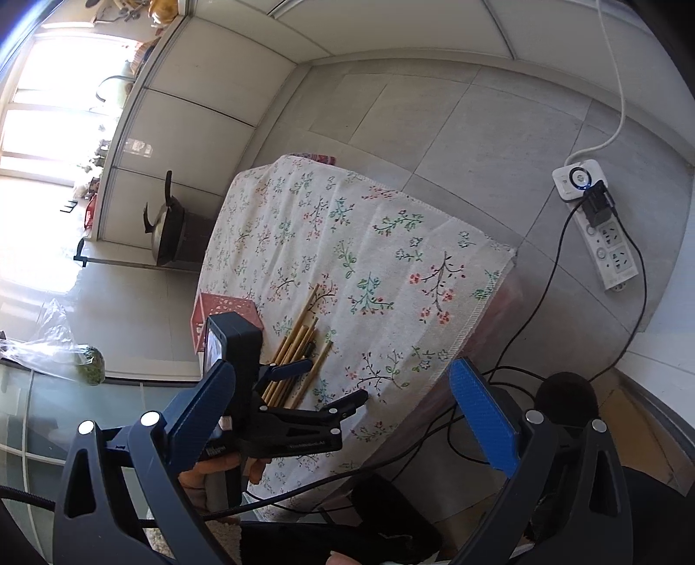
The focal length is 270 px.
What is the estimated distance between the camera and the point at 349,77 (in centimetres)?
79.7

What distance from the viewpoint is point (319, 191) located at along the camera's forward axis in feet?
1.155

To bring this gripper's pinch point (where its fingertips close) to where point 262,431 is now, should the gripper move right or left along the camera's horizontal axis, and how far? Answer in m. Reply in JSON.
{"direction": "left", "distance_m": 0.063}

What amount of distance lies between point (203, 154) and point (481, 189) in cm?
122.5

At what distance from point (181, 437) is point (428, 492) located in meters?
0.569

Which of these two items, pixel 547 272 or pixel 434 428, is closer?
pixel 547 272

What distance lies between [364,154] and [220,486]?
2.538 feet

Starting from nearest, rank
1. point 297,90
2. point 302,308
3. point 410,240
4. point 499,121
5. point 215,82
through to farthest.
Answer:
point 410,240 → point 302,308 → point 499,121 → point 215,82 → point 297,90

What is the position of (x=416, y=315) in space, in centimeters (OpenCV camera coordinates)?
(6.4, 2.4, 22.5)

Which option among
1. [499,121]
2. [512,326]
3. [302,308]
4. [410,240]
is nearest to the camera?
[410,240]

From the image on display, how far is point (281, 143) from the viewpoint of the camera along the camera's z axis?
107.3 centimetres

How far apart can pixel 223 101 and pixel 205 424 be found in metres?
1.366

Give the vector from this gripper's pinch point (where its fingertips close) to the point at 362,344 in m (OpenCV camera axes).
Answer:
(0.019, 0.021, 0.138)

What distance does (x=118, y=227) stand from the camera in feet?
3.247

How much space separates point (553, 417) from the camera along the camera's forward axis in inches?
10.68

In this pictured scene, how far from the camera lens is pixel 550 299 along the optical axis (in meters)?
0.337

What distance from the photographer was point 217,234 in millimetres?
626

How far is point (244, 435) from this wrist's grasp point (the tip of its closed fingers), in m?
0.116

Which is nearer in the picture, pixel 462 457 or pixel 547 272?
pixel 547 272

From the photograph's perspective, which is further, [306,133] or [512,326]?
[306,133]

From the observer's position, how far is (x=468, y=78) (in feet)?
1.507

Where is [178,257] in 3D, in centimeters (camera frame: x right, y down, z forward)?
(-75.3, -13.9, 105.6)

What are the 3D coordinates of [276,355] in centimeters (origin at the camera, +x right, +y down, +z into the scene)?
(-9.7, 9.8, 37.0)

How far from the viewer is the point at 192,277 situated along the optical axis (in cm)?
123.0

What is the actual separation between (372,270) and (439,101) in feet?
1.828

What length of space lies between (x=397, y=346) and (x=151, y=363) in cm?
73.6

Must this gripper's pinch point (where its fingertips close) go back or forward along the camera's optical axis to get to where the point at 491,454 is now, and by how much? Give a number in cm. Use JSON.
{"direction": "back", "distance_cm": 6.4}
